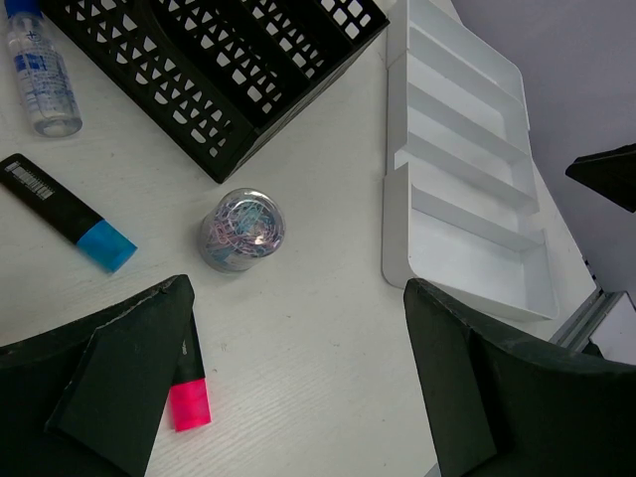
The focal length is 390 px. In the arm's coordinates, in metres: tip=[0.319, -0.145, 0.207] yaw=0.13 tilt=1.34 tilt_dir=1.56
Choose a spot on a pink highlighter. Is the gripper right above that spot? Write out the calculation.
Pink highlighter: at (189, 392)
Going straight down, the gripper lands at: (177, 348)
Error right in the picture ≈ 0.009 m
Error up in the picture ≈ -0.032 m
Picture right, in the arm's axes = (cos(yaw), sin(yaw)) = (cos(0.13), sin(0.13)) = (0.992, 0.130)
Picture up, in the arm's axes = (-sin(yaw), cos(yaw)) = (-0.130, 0.992)
Move = error right × picture right + error up × picture up = 0.009 × (0.992, 0.130) + (-0.032) × (-0.130, 0.992) = (0.013, -0.031) m
Target = tip + move = (0.319, -0.145) + (0.013, -0.031) = (0.332, -0.176) m
Length of the move = √(0.013² + (-0.031)²) = 0.034 m
Lined up (within 0.02 m)? 0.034 ≥ 0.02, so no
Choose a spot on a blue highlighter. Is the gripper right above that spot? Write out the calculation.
Blue highlighter: at (52, 201)
Going straight down, the gripper lands at: (177, 348)
Error right in the picture ≈ -0.104 m
Error up in the picture ≈ 0.089 m
Picture right, in the arm's axes = (cos(yaw), sin(yaw)) = (cos(0.13), sin(0.13)) = (0.992, 0.130)
Picture up, in the arm's axes = (-sin(yaw), cos(yaw)) = (-0.130, 0.992)
Move = error right × picture right + error up × picture up = -0.104 × (0.992, 0.130) + 0.089 × (-0.130, 0.992) = (-0.115, 0.075) m
Target = tip + move = (0.319, -0.145) + (-0.115, 0.075) = (0.204, -0.070) m
Length of the move = √((-0.115)² + 0.075²) = 0.137 m
Lined up (within 0.02 m)? 0.137 ≥ 0.02, so no
